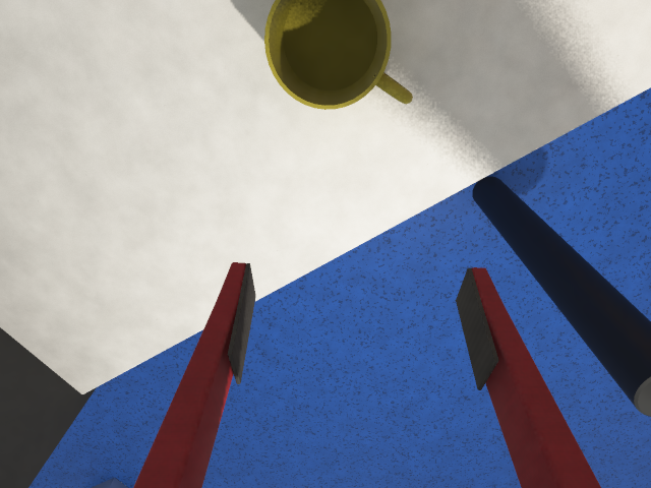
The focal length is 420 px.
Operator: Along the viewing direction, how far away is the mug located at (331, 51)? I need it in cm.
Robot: 37.6 centimeters
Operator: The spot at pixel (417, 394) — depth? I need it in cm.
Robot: 157.1 centimeters
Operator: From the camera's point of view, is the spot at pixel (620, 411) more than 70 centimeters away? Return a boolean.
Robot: true
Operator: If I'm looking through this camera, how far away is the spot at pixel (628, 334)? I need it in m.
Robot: 0.580 meters
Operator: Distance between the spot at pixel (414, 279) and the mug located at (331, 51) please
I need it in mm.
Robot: 1041 millimeters
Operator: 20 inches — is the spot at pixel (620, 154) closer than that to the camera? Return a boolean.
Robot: false
